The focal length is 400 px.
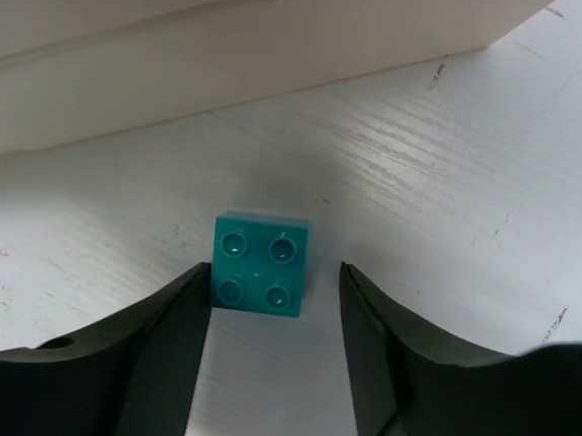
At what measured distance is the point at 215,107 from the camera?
0.464 ft

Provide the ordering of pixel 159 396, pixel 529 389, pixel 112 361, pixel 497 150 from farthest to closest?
pixel 497 150
pixel 159 396
pixel 112 361
pixel 529 389

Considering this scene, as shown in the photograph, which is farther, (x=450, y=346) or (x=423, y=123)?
(x=423, y=123)

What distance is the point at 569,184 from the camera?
140mm

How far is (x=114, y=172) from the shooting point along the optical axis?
153 mm

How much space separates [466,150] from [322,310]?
0.079 meters

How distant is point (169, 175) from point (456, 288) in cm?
11.6

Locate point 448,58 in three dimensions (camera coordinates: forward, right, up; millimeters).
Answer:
(139, 55, 55)

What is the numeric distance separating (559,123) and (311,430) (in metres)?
0.148

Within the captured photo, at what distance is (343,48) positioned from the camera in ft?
0.346

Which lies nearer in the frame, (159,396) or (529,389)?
(529,389)

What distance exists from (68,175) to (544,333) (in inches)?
7.56

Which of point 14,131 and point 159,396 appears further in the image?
point 14,131

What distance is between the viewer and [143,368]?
3.24 inches

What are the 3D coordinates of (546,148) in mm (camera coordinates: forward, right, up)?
(140, 90, 24)

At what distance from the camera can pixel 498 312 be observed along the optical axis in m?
0.148

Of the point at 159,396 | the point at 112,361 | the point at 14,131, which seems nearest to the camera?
the point at 112,361

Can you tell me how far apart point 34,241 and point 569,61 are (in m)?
0.210

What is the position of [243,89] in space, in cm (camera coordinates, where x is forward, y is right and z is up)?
(12.6, -1.5, 4.0)

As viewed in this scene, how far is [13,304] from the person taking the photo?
163mm

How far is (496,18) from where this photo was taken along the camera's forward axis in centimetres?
10.6

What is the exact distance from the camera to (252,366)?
0.518 feet

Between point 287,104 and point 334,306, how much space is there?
0.078 meters
